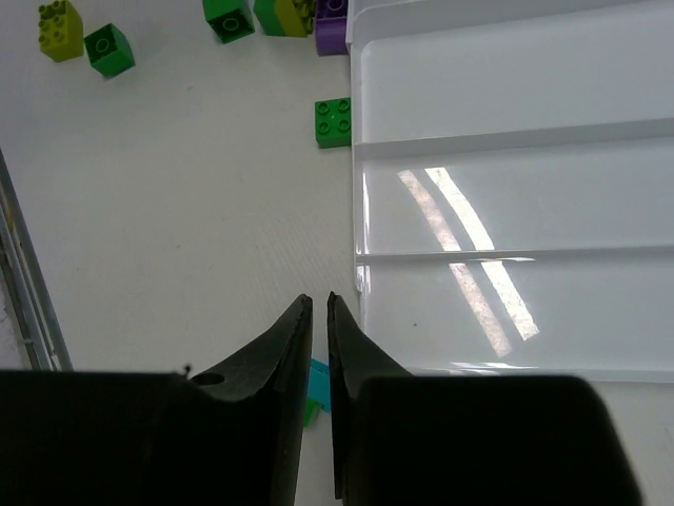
Operator: A box must be placed so both the green lego at pixel (333, 113) and the green brick at pixel (228, 16) are to its left in the image. Which one should it sit just beside, the green brick at pixel (228, 16) or the green lego at pixel (333, 113)?
Robot: the green lego
Operator: Which has less clearance from the photo's bottom edge, the green lego at pixel (333, 113) or the green brick at pixel (228, 16)?
Robot: the green lego
Operator: Is it wrong to say that the green brick at pixel (228, 16) sits right of the green lego at pixel (333, 113) from the camera's point of view?
Robot: yes
